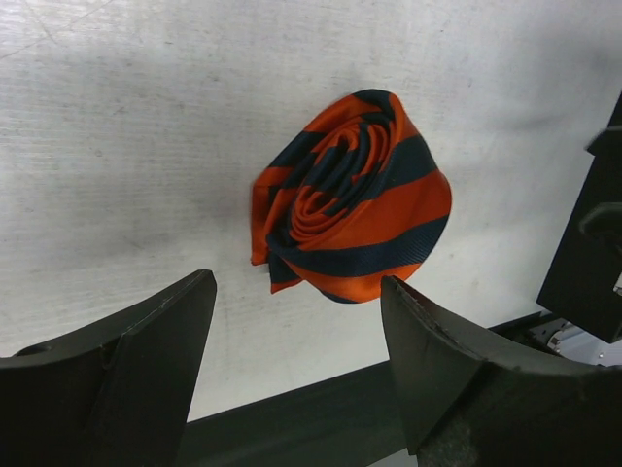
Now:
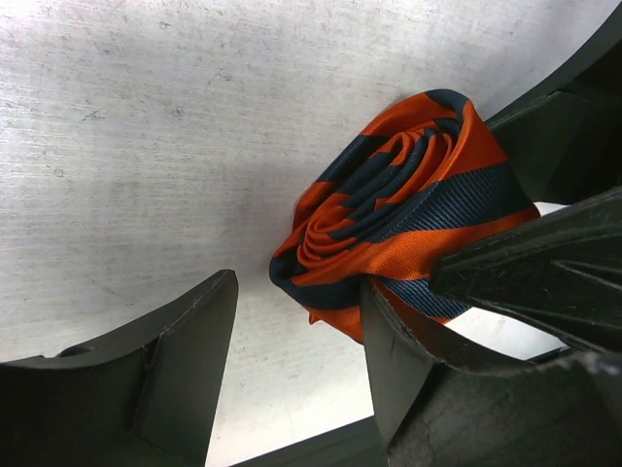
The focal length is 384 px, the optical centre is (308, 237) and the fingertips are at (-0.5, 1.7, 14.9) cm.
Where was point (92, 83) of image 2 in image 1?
[120, 87]
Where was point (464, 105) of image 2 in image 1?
[388, 99]
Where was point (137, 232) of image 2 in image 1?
[155, 197]
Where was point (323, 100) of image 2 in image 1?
[290, 92]
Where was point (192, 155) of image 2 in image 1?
[193, 137]
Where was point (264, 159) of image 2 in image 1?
[248, 139]
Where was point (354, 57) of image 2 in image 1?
[311, 58]
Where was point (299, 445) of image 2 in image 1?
[299, 391]
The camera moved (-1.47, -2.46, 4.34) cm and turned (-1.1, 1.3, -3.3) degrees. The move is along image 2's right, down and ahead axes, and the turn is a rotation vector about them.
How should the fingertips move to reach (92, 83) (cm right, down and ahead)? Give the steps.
Same point in image 1: (120, 87)
Lens distortion: small
Without the rotation = (120, 87) rotated by (1.1, -1.3, 3.3) degrees = (117, 66)
Disparity in x = 117 - 92 = 25 px
Pixels from centre = 117 - 308 = -191 px
Depth = (focal length * move right - pixels from centre * move ahead) / disparity = (384 * (-1.47) - (-191) * 4.34) / 25 = (-564.48 - (-828.94)) / 25 = 264.46 / 25 = 10.6 cm
Right of the camera = (x - centre x) * depth / focal length = (92 - 308) * 10.6 / 384 = -6.0 cm
Down from the camera = (y - centre y) * depth / focal length = (83 - 237) * 10.6 / 384 = -4.3 cm
From the fingertips = (right, down, depth) - fingertips = (-6.0, -4.3, 10.6) - (-0.5, 1.7, 14.9) = (-5.5, -6.0, -4.3) cm
Would the fingertips close on that exact spot? no
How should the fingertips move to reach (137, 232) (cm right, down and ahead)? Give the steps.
Same point in image 1: (155, 197)
Lens distortion: small
Without the rotation = (155, 197) rotated by (1.1, -1.3, 3.3) degrees = (147, 180)
Disparity in y = 180 - 232 = -52 px
Pixels from centre = 180 - 237 = -57 px
Depth = (focal length * move down - pixels from centre * move ahead) / disparity = (384 * (-2.46) - (-57) * 4.34) / (-52) = (-944.64 - (-247.38)) / (-52) = -697.26 / (-52) = 13.4 cm
Right of the camera = (x - centre x) * depth / focal length = (137 - 308) * 13.4 / 384 = -6.0 cm
Down from the camera = (y - centre y) * depth / focal length = (232 - 237) * 13.4 / 384 = -0.2 cm
From the fingertips = (right, down, depth) - fingertips = (-6.0, -0.2, 13.4) - (-0.5, 1.7, 14.9) = (-5.5, -1.9, -1.5) cm
Would the fingertips close on that exact spot? no
